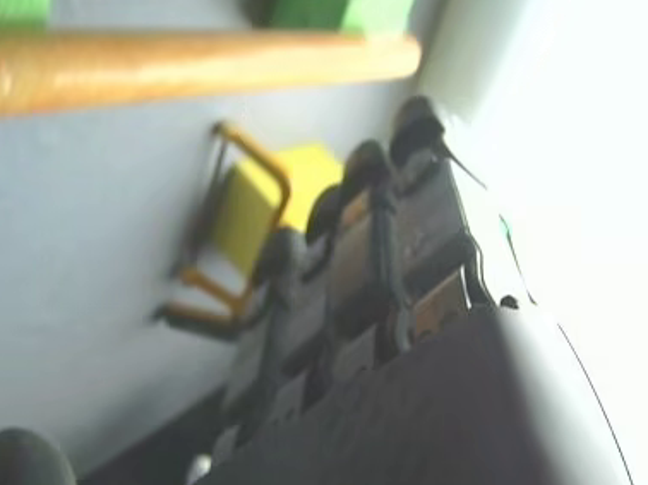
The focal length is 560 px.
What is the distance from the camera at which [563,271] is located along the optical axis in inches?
25.42

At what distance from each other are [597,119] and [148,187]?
399 millimetres

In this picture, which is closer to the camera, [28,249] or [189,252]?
[28,249]

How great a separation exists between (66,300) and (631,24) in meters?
0.51

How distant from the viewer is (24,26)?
0.21 metres

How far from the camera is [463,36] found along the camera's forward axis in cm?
56.7

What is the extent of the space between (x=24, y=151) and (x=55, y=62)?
0.15 meters

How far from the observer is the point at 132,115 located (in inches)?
14.77

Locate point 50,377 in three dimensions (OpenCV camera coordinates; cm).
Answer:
(-26.8, 13.2, 52.7)

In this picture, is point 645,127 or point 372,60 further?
point 645,127

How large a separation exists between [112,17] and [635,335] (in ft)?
1.96

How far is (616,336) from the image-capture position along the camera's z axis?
0.65 metres

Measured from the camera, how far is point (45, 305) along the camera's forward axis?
0.45 m

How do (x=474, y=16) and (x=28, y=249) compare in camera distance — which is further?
(x=474, y=16)

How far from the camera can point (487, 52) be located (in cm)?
56.3

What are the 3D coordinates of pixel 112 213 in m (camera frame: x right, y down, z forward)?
(-0.161, -0.022, 0.426)

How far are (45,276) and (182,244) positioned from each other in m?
0.13

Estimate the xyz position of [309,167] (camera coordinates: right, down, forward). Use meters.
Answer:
(-0.014, -0.067, 0.520)

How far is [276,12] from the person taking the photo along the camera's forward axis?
0.40 metres

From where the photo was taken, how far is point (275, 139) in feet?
1.67

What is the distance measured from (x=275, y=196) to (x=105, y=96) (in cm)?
24.1
